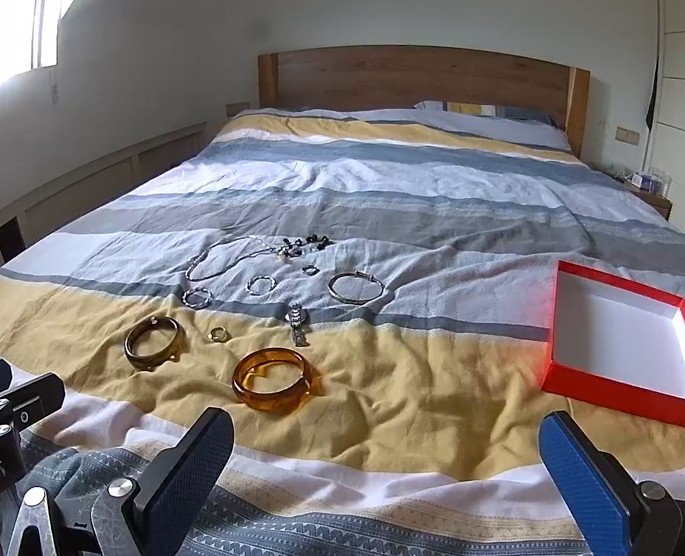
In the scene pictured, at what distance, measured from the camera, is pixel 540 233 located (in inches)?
22.61

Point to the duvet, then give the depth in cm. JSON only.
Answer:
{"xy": [437, 435], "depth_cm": 24.9}

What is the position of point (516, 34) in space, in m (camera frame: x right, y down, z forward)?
(0.867, -1.343, 1.442)

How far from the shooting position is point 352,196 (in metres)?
0.766

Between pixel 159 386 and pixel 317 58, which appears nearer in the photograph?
pixel 159 386

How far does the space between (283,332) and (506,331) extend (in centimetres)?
24.5

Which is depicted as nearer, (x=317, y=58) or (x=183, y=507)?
(x=183, y=507)

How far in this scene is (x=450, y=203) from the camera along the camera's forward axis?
0.712 m

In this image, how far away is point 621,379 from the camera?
0.284m

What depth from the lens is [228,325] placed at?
0.395m

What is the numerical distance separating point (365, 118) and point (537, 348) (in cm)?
147.7

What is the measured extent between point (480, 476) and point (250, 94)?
7.498ft

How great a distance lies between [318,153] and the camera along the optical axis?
1.205m

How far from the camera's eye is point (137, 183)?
1.680 m

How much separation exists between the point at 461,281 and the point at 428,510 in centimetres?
32.3

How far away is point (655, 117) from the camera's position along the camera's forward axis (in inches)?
52.93

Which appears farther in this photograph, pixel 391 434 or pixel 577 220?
pixel 577 220

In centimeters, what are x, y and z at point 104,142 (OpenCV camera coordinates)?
(-117.3, -67.5, 138.1)
